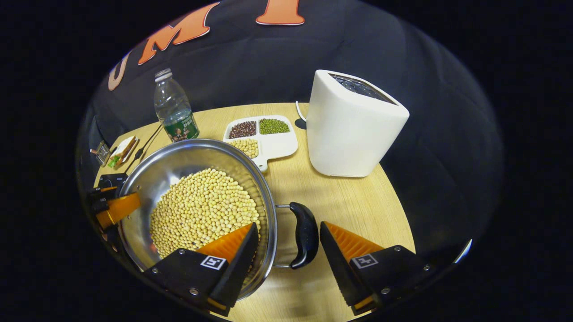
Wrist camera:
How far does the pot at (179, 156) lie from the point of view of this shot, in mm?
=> 187 mm
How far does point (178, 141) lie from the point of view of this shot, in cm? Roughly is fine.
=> 20 cm
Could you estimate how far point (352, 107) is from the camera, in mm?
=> 145 mm
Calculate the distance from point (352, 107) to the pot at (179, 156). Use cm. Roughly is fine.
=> 26 cm
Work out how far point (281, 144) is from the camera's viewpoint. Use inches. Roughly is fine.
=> 11 in
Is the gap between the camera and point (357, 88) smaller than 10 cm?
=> no
